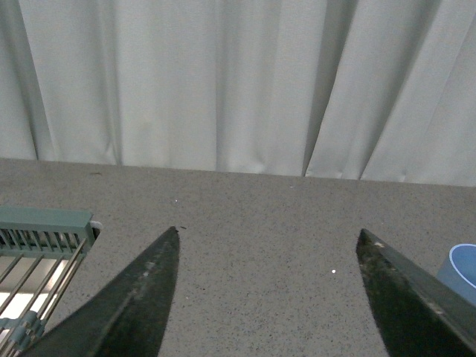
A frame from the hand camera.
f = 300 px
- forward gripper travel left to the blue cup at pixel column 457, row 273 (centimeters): 13.4
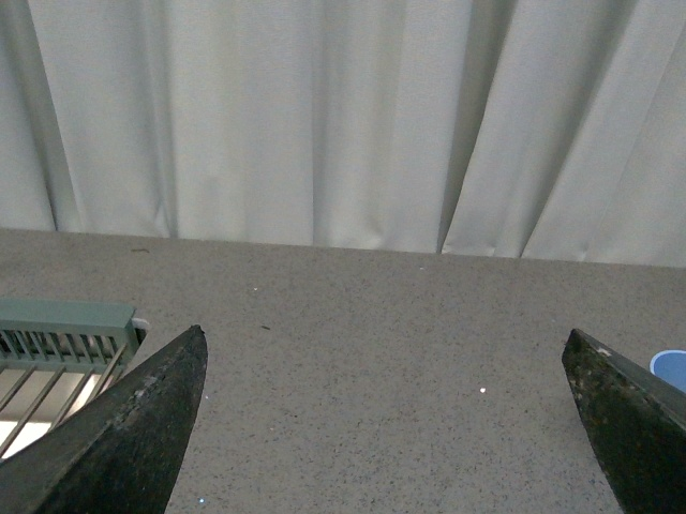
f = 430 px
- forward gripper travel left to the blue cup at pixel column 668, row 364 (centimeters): 18.0
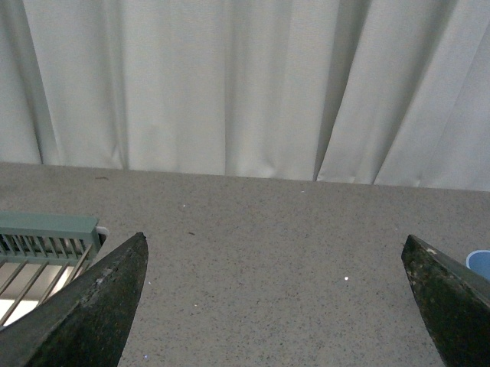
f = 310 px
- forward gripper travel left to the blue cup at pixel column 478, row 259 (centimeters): 17.9
